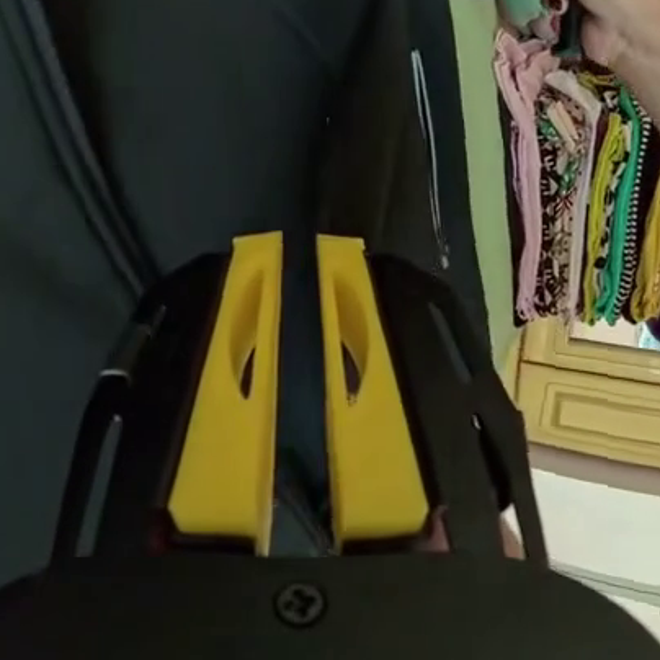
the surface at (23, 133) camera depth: 108 mm
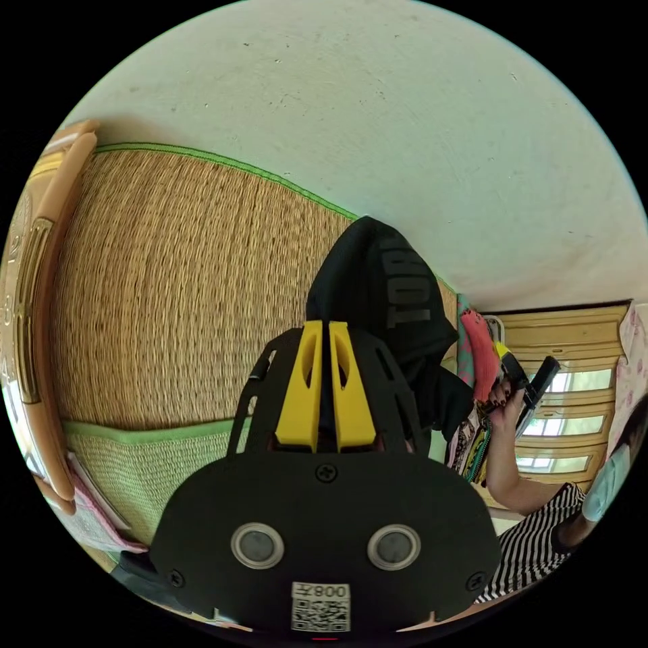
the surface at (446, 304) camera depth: 560 mm
